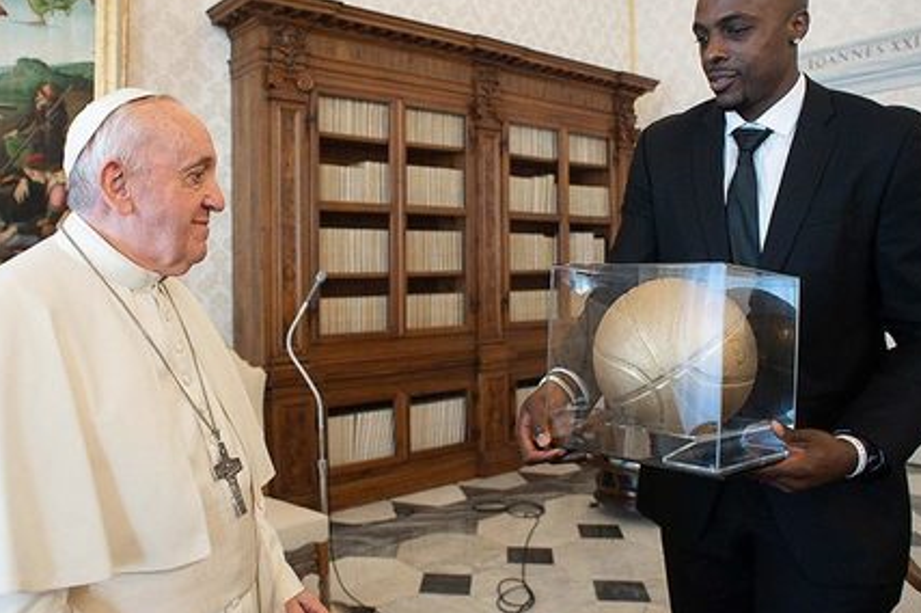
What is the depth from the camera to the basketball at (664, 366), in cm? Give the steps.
Opposite edges: (591, 355), (757, 355)
True size parallel to the image plane ≈ 22.1 cm
Size in pixels = 757 - 591 = 166 px
Focal length ≈ 770 px
Distance from the camera = focal length * true size / size in pixels = 770 * 22.1 / 166 = 102.5 cm
